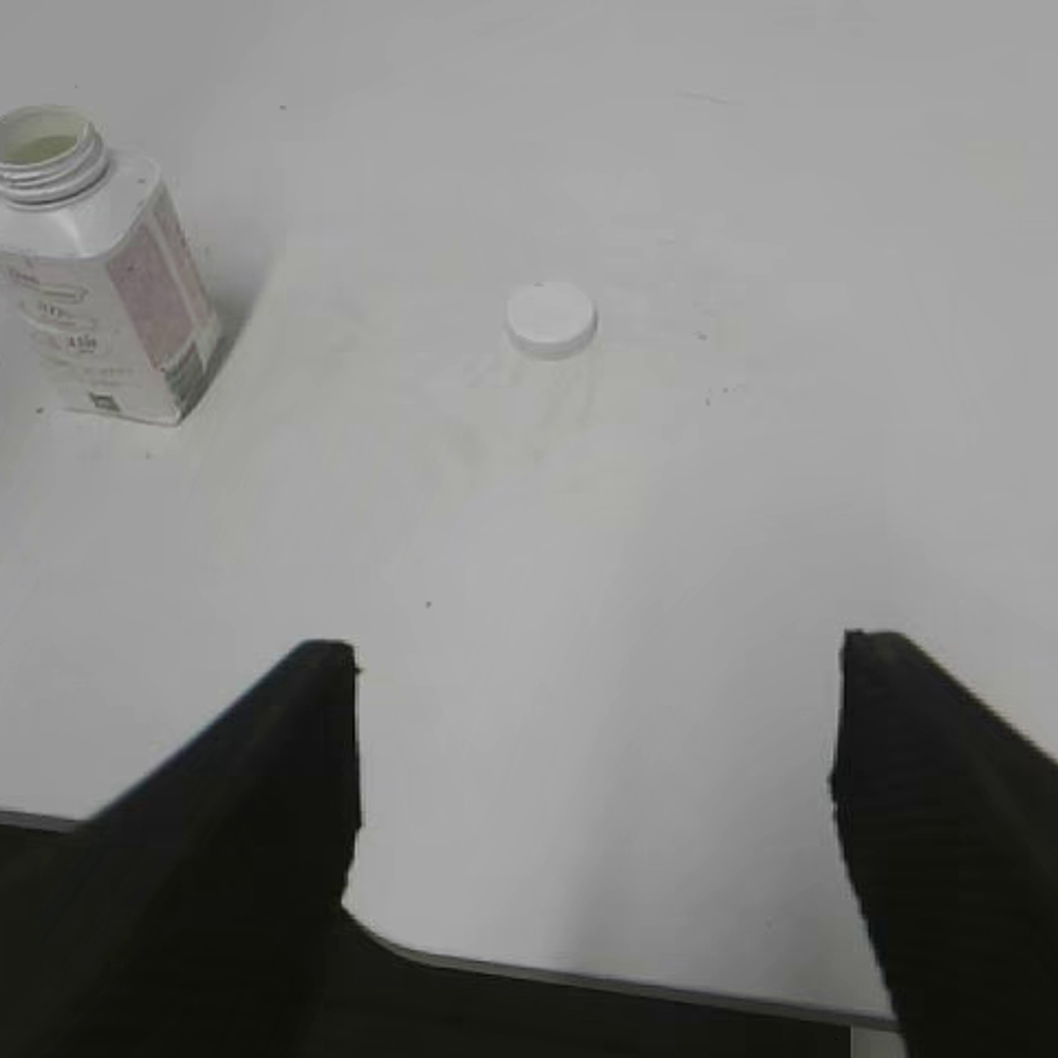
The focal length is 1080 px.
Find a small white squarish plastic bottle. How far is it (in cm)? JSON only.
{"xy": [73, 232], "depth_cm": 36.9}
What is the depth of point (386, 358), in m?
0.47
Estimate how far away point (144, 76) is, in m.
0.59
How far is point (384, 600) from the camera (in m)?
0.40
